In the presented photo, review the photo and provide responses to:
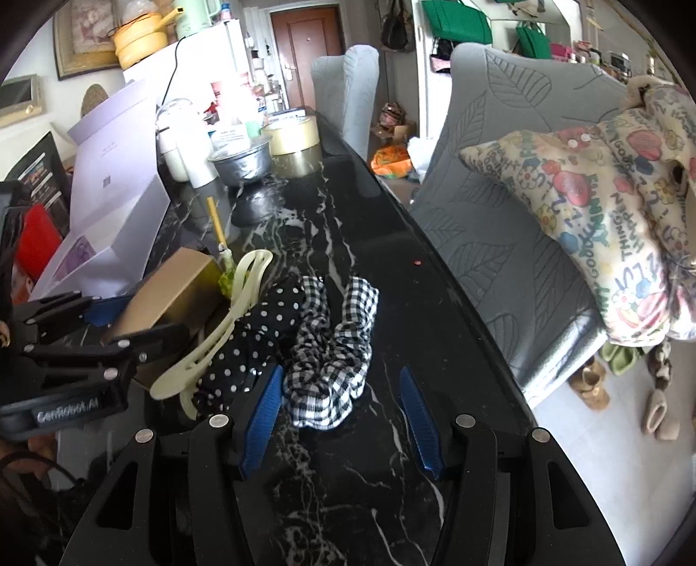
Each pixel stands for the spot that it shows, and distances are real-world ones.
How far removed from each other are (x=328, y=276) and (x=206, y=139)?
35.7 cm

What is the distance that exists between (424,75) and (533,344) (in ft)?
6.171

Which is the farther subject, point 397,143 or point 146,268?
point 397,143

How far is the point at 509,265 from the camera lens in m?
0.275

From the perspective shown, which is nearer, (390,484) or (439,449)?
(439,449)

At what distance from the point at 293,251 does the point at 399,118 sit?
2.370m

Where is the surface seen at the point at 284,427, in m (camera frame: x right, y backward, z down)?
(-0.030, -0.126, 0.068)

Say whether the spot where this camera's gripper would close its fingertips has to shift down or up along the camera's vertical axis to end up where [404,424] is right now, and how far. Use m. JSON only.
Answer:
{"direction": "down", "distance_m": 0.027}

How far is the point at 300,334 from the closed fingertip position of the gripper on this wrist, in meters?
0.030

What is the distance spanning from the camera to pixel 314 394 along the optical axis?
0.337 feet

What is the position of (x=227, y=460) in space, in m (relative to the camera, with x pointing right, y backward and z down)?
(-0.033, -0.061, 0.046)

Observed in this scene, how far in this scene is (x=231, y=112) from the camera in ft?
1.302

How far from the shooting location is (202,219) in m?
0.292

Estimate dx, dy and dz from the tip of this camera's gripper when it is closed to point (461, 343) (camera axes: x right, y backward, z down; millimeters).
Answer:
(70, -18, -9)

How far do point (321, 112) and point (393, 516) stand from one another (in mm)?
926

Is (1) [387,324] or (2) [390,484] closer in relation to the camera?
(2) [390,484]

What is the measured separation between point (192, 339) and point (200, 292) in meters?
0.036

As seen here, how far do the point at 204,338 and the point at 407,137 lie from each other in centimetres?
223.3

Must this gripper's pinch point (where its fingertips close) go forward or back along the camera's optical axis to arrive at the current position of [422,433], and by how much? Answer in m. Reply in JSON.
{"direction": "back", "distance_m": 0.050}

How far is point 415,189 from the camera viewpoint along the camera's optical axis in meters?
1.542

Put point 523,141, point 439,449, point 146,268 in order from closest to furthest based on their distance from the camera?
point 439,449
point 523,141
point 146,268

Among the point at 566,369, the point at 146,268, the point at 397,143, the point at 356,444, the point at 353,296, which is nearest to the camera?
the point at 356,444

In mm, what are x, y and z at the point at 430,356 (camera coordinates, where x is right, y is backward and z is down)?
(51, -144, 33)

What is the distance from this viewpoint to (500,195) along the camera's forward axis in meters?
0.287

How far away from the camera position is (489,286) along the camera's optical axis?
30.2 centimetres

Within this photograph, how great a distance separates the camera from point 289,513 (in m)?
0.096

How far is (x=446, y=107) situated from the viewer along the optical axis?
146.4cm
